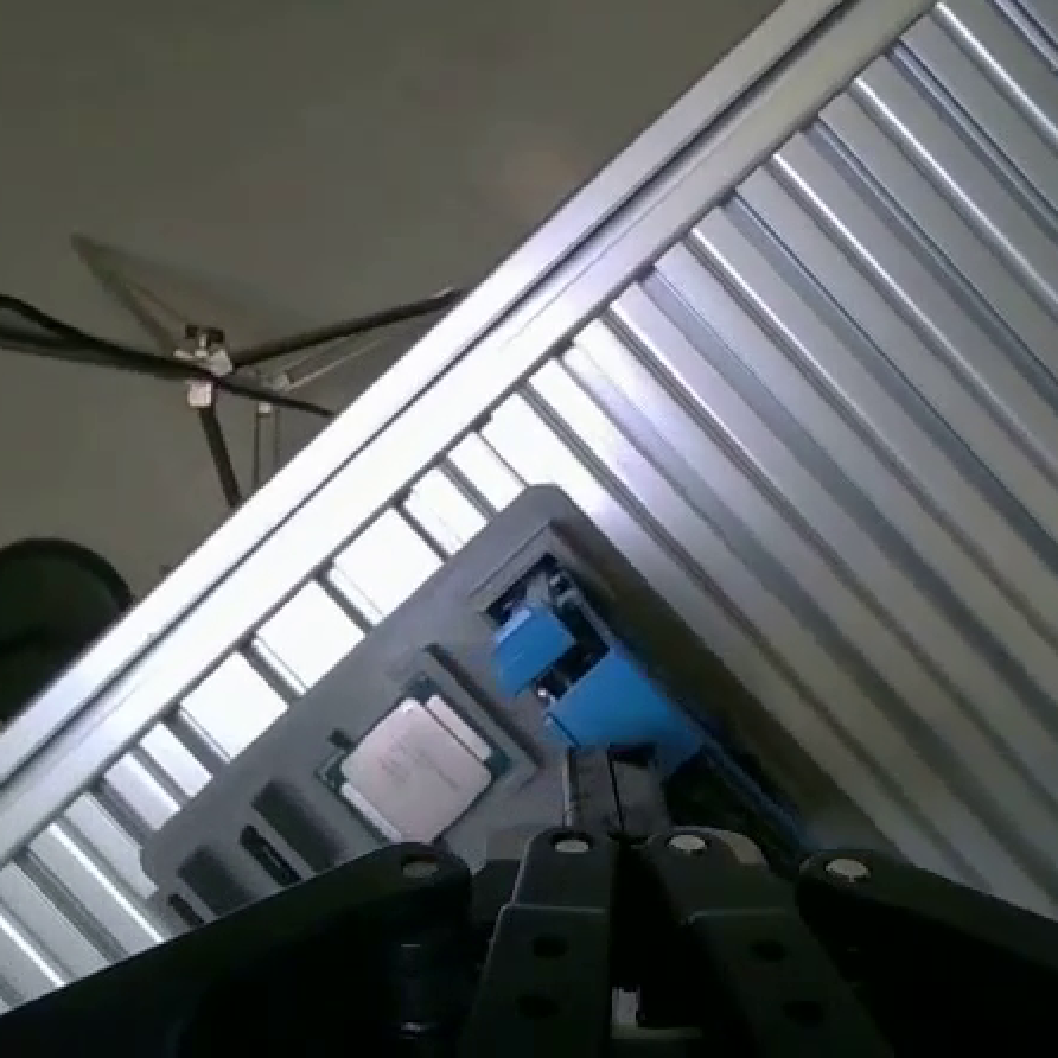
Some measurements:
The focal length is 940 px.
The breadth of the chip is about 4.4 cm.
The nearer to the camera, of the blue rail and the chip, is the blue rail.
